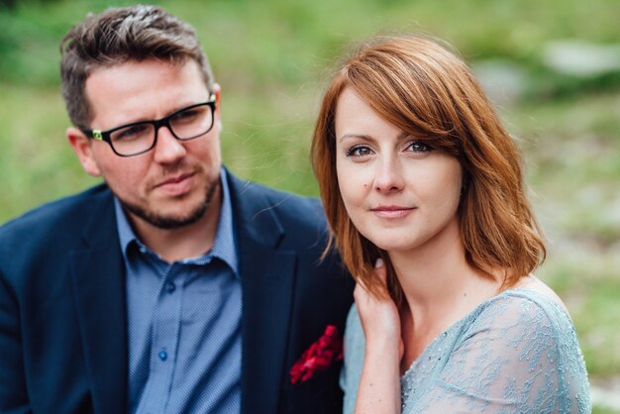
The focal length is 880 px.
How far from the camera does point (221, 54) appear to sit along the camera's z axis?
26.3ft

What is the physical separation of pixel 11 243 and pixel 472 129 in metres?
1.65

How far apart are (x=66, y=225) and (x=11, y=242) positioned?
19 centimetres

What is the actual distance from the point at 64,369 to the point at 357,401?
101 centimetres

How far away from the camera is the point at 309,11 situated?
9.35 metres

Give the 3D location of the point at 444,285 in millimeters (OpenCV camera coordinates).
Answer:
(371, 218, 2426)

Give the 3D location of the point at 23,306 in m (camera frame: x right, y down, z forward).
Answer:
(-0.95, 0.33, 2.92)

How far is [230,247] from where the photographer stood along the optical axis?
3018 mm

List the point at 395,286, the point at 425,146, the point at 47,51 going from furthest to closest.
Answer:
the point at 47,51
the point at 395,286
the point at 425,146

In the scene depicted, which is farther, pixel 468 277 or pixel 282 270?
pixel 282 270

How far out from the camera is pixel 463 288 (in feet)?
7.80

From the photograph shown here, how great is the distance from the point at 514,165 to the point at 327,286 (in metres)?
0.85

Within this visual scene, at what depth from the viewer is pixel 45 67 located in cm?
770

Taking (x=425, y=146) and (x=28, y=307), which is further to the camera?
(x=28, y=307)

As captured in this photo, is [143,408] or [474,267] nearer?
[474,267]

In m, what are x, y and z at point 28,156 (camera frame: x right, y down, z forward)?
(-2.06, -0.37, 6.41)

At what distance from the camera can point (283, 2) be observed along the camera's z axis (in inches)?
373

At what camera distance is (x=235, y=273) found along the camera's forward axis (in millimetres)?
2990

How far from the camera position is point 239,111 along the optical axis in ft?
23.1

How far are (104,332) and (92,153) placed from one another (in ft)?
2.19

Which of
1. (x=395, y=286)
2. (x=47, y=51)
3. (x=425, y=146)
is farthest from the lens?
(x=47, y=51)

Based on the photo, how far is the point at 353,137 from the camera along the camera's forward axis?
2324mm

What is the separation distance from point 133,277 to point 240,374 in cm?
51
